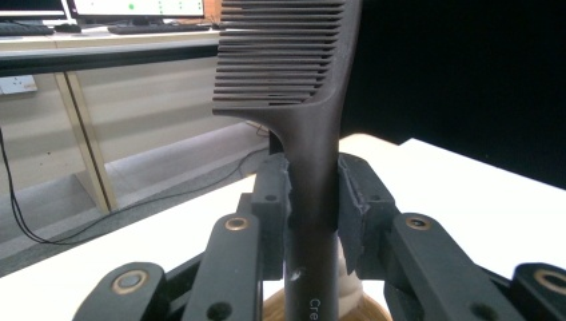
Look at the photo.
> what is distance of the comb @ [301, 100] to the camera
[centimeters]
8.8 centimeters
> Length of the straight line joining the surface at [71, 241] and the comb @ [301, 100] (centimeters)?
138.4 centimeters
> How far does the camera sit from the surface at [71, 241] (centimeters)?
113.4 centimeters
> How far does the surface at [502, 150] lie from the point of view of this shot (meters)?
0.721 meters
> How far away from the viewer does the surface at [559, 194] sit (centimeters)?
34.6 centimeters
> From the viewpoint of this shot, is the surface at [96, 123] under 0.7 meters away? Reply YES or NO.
NO
